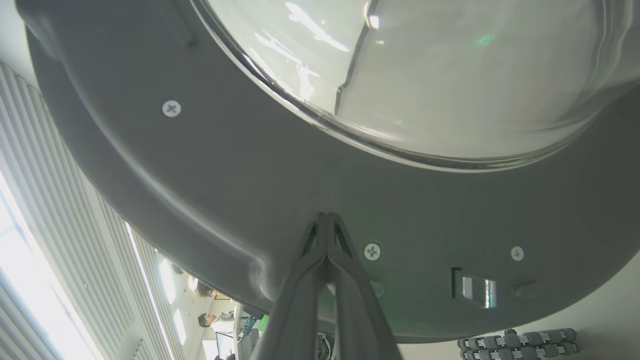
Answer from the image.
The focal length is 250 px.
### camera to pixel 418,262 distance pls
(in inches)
4.6

